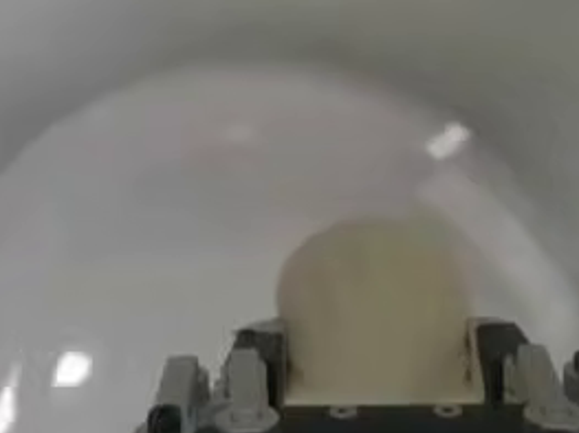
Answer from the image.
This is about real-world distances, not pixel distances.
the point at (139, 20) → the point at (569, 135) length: 218 millimeters.
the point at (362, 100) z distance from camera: 340 millimeters.
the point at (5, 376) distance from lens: 342 millimeters.
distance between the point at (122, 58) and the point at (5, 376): 154 millimeters.
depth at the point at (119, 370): 348 millimeters.
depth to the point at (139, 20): 339 millimeters.
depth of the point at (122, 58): 340 millimeters.
